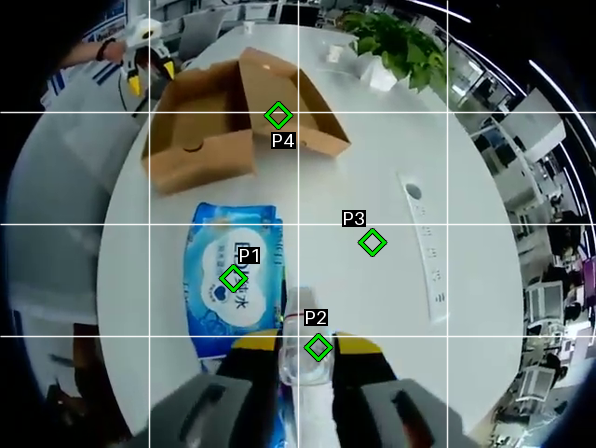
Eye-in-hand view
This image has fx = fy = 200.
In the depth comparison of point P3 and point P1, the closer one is point P1.
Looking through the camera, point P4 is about 303 mm away.
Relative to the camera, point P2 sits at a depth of 83 mm.
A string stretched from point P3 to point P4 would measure 277 mm.
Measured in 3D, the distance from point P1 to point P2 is 145 mm.
